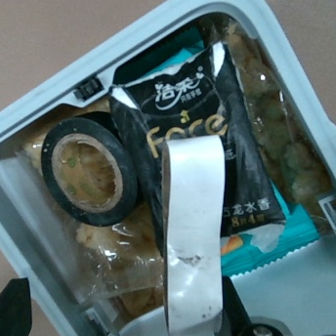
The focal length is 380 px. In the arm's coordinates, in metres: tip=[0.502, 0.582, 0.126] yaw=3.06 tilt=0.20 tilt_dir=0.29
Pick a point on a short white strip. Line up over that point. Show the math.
Short white strip: pixel (192, 227)
Spot straight below the gripper: (133, 261)
Error right in the picture ≈ 0.032 m
Error up in the picture ≈ 0.041 m
Picture right, in the arm's axes = (cos(yaw), sin(yaw)) = (cos(3.06), sin(3.06)) = (-0.997, 0.082)
Picture up, in the arm's axes = (-sin(yaw), cos(yaw)) = (-0.082, -0.997)
Move = error right × picture right + error up × picture up = 0.032 × (-0.997, 0.082) + 0.041 × (-0.082, -0.997) = (-0.035, -0.038) m
Goal = tip + move = (0.502, 0.582) + (-0.035, -0.038) = (0.467, 0.544) m
Length of the move = √((-0.035)² + (-0.038)²) = 0.052 m
Already lined up (within 0.02 m)? 0.052 ≥ 0.02, so no
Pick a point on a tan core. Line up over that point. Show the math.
Tan core: pixel (88, 173)
Spot straight below the gripper: (133, 261)
Error right in the picture ≈ -0.021 m
Error up in the picture ≈ 0.045 m
Picture right, in the arm's axes = (cos(yaw), sin(yaw)) = (cos(3.06), sin(3.06)) = (-0.997, 0.082)
Picture up, in the arm's axes = (-sin(yaw), cos(yaw)) = (-0.082, -0.997)
Move = error right × picture right + error up × picture up = -0.021 × (-0.997, 0.082) + 0.045 × (-0.082, -0.997) = (0.017, -0.047) m
Goal = tip + move = (0.502, 0.582) + (0.017, -0.047) = (0.519, 0.535) m
Length of the move = √(0.017² + (-0.047)²) = 0.050 m
Already lined up (within 0.02 m)? 0.050 ≥ 0.02, so no
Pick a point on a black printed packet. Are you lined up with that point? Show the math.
Black printed packet: pixel (192, 125)
Spot straight below the gripper: (133, 261)
Error right in the picture ≈ 0.029 m
Error up in the picture ≈ 0.073 m
Picture right, in the arm's axes = (cos(yaw), sin(yaw)) = (cos(3.06), sin(3.06)) = (-0.997, 0.082)
Picture up, in the arm's axes = (-sin(yaw), cos(yaw)) = (-0.082, -0.997)
Move = error right × picture right + error up × picture up = 0.029 × (-0.997, 0.082) + 0.073 × (-0.082, -0.997) = (-0.035, -0.070) m
Goal = tip + move = (0.502, 0.582) + (-0.035, -0.070) = (0.467, 0.512) m
Length of the move = √((-0.035)² + (-0.070)²) = 0.078 m
Lined up (within 0.02 m)? 0.078 ≥ 0.02, so no
